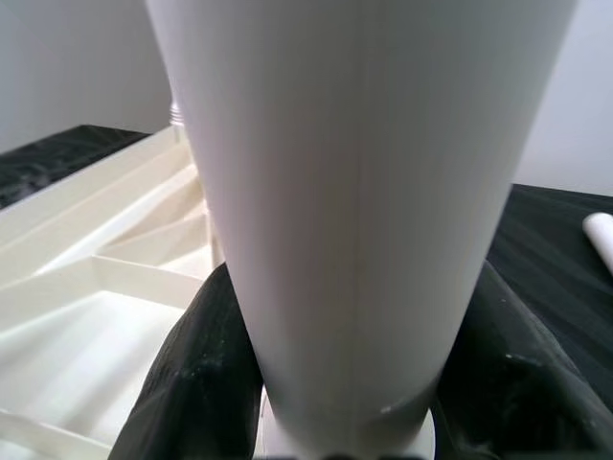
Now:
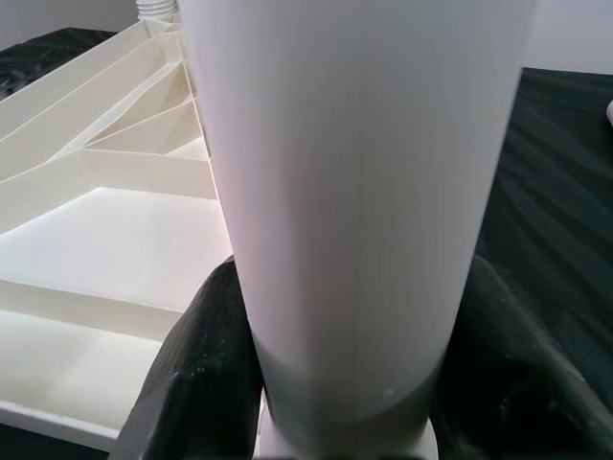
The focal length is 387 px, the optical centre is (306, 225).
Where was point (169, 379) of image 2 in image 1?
on the gripper
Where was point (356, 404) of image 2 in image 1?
moved
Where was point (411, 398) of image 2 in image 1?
on the gripper
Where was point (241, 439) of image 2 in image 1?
on the gripper
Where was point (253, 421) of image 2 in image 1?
on the gripper
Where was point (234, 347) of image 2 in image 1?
on the gripper
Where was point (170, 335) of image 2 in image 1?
on the gripper
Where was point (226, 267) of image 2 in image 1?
on the gripper
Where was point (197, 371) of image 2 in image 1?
on the gripper
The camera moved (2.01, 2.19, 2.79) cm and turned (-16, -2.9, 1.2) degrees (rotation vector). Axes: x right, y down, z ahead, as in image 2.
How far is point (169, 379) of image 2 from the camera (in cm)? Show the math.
In image 1: it moves with the camera, so can't triangulate
Depth by eye ≈ 5.4 cm
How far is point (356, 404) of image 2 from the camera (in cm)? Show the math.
In image 1: it moved, so can't triangulate
Depth by eye ≈ 5.9 cm
